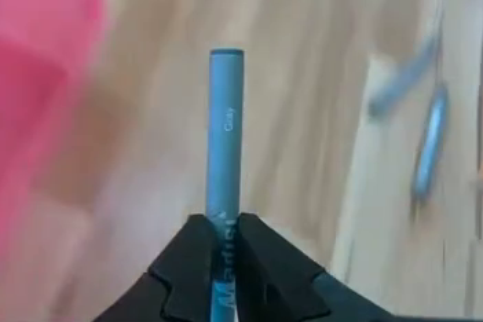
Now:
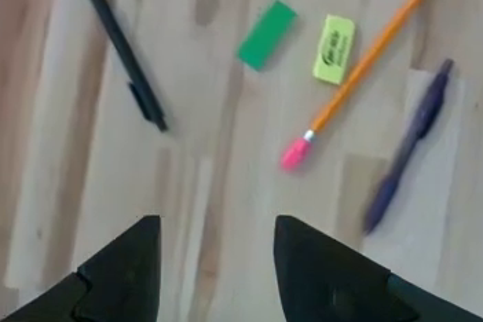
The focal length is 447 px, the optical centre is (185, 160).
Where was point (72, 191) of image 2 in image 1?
out of view
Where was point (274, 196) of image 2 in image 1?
out of view
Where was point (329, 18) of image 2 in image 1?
out of view
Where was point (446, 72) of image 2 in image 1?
out of view
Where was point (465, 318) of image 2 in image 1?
on the gripper
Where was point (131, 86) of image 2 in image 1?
out of view
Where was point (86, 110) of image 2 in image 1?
out of view
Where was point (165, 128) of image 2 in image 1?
out of view
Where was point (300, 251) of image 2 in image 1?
on the gripper
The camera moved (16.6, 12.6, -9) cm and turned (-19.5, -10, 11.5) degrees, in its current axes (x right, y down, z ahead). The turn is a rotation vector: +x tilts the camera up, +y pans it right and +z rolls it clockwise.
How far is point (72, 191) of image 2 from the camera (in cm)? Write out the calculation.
Match in image 1: out of view, so can't triangulate
Estimated depth ≈ 31.7 cm
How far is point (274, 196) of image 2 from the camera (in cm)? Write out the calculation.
Match in image 1: out of view, so can't triangulate
Estimated depth ≈ 32.2 cm
